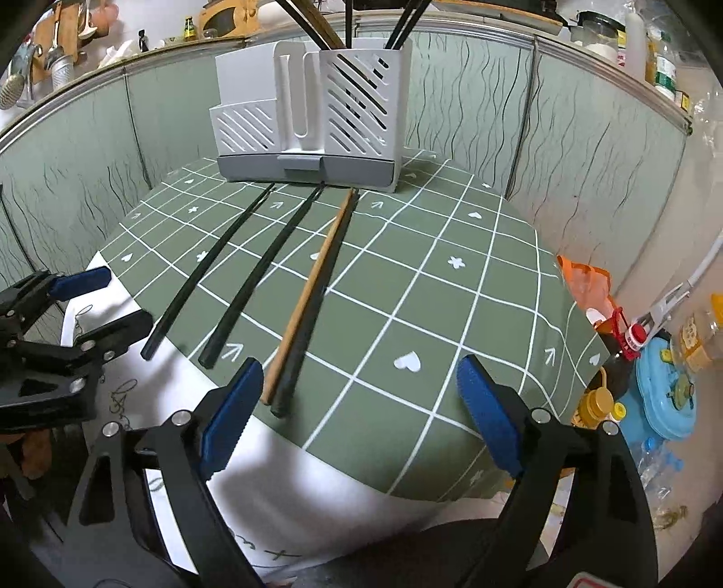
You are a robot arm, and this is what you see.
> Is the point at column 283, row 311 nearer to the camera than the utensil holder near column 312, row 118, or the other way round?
the point at column 283, row 311
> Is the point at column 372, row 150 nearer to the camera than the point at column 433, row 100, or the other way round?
the point at column 372, row 150
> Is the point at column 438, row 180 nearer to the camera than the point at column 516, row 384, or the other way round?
the point at column 516, row 384
